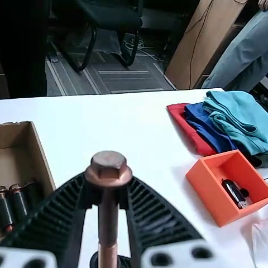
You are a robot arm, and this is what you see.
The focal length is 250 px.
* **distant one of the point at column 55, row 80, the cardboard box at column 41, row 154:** The point at column 55, row 80.
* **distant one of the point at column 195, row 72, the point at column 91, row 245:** The point at column 195, row 72.
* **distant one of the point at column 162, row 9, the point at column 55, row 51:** The point at column 162, row 9.
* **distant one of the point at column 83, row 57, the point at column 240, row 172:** The point at column 83, row 57.
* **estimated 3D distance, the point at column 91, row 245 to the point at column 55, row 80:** 1.37 m.
